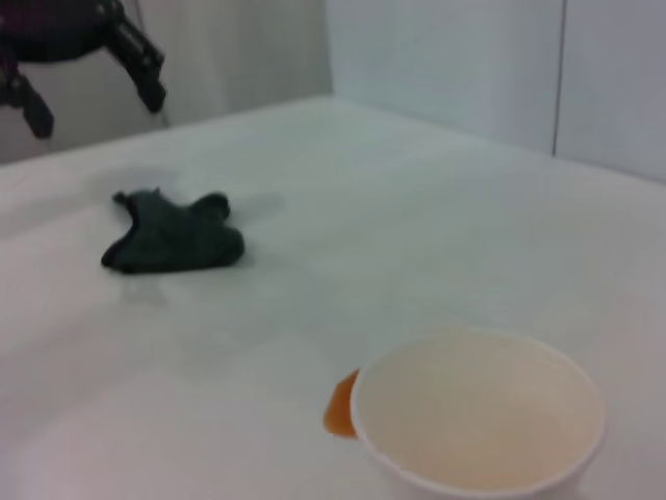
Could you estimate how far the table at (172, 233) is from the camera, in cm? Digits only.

45.0

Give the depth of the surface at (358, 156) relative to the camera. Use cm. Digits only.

64.5

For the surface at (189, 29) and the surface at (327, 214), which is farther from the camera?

surface at (189, 29)

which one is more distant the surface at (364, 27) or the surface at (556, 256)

surface at (364, 27)

